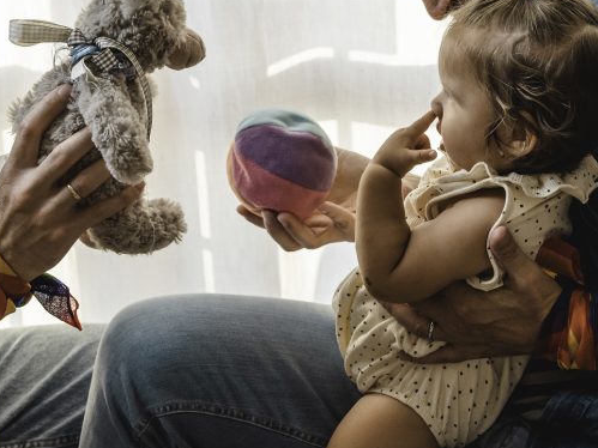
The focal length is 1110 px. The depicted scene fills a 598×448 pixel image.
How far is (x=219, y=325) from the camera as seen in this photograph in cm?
135

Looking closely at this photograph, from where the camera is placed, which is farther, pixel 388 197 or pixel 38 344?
pixel 38 344

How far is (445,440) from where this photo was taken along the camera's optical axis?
3.97 feet

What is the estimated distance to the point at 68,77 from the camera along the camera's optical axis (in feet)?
3.88

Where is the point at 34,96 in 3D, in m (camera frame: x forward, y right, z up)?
(1.22, -0.29, 0.14)

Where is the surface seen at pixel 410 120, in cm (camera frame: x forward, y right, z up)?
(177, 18, 16)

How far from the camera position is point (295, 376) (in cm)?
132

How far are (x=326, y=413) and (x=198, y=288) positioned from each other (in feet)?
2.32

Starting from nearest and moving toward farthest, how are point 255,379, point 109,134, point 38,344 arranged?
point 109,134 → point 255,379 → point 38,344

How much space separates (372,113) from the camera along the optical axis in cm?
178

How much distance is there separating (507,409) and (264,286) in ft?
2.40

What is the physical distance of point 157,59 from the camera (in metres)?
1.19

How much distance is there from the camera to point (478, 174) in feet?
3.91

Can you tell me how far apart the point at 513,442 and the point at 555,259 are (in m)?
0.21

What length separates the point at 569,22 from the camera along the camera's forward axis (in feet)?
3.66

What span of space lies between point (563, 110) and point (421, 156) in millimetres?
151

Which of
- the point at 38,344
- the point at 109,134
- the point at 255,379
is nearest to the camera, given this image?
the point at 109,134

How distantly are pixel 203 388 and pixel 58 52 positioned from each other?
42 cm

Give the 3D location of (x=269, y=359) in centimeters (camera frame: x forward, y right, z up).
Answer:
(133, -4, -16)

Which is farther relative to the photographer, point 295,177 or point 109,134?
point 295,177

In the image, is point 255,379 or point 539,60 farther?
point 255,379

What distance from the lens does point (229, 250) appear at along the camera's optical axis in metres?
1.92

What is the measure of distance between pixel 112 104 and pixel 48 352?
616 mm
